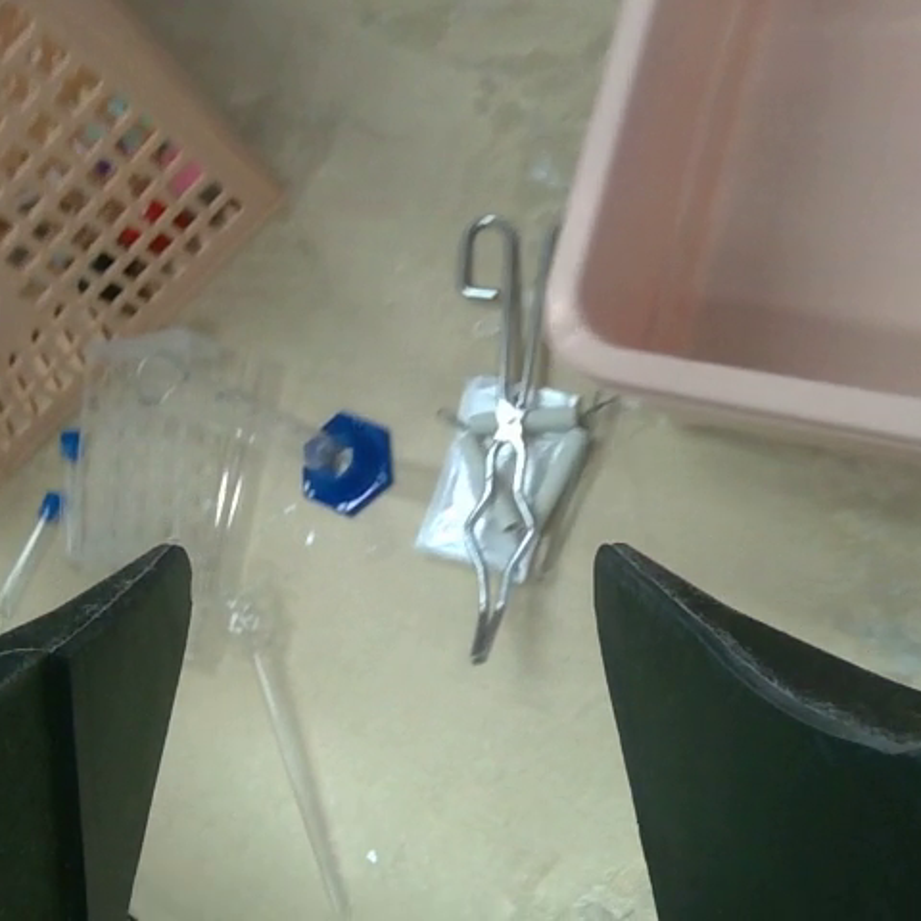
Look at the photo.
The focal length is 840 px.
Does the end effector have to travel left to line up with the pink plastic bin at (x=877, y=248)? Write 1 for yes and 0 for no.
0
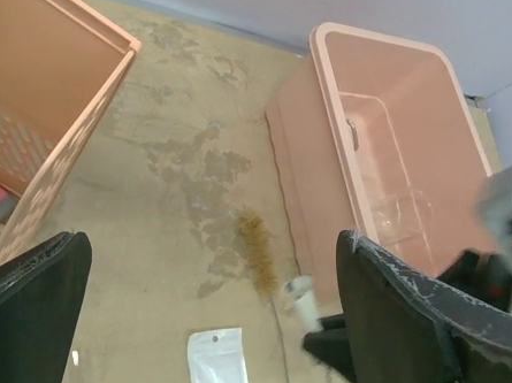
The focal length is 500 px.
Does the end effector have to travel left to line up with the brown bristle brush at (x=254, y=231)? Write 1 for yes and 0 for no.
0
